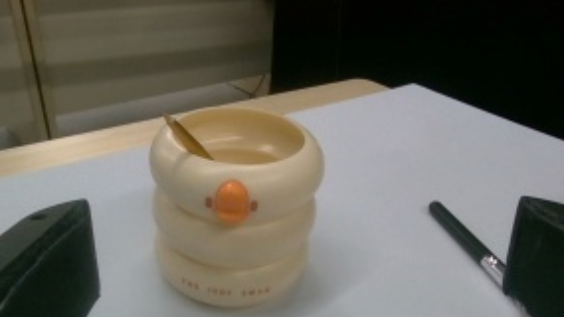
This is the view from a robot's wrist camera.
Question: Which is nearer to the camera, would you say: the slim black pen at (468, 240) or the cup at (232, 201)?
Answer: the cup

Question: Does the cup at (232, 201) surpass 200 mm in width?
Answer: no

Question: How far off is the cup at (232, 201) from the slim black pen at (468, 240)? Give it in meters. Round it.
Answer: 0.21 m

